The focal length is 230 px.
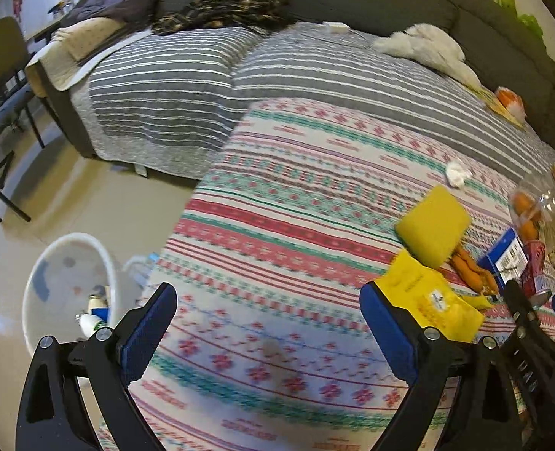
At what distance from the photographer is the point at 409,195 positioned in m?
0.242

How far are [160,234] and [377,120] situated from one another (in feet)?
1.814

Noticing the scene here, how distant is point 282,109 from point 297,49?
168 mm

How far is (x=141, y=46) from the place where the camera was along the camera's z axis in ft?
1.262

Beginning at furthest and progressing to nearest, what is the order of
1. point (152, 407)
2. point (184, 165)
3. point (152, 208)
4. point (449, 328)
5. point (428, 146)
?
1. point (152, 208)
2. point (184, 165)
3. point (428, 146)
4. point (449, 328)
5. point (152, 407)

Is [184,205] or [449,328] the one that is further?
[184,205]

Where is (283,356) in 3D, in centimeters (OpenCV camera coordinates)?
(0.5, 9.8, 15.7)

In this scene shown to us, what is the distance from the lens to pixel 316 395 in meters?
0.141

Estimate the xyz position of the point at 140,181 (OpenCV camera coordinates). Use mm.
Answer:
(-430, -136, 642)

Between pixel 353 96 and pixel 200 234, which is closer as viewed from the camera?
pixel 200 234

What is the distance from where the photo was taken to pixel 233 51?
369mm

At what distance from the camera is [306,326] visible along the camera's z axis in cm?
17.0

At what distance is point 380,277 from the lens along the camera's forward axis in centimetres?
19.2

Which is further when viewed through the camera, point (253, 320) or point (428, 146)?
point (428, 146)

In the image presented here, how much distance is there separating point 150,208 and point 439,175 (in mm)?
673

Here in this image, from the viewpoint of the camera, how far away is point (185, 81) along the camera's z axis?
348 mm

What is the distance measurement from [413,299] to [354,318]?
0.183ft

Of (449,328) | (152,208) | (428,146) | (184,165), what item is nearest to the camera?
(449,328)

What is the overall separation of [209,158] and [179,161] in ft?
0.292

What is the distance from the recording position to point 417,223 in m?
0.189

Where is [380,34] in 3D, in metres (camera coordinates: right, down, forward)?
(0.336, -0.607, 0.508)

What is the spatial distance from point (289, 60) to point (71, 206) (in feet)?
2.688

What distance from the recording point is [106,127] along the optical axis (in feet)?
1.565
